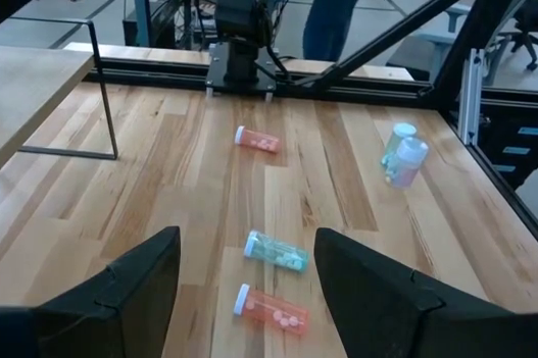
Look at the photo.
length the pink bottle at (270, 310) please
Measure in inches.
2.6 in

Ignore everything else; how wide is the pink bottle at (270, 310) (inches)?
0.9 in

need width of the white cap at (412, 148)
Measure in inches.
1.2 in

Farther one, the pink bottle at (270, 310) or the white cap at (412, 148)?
The white cap

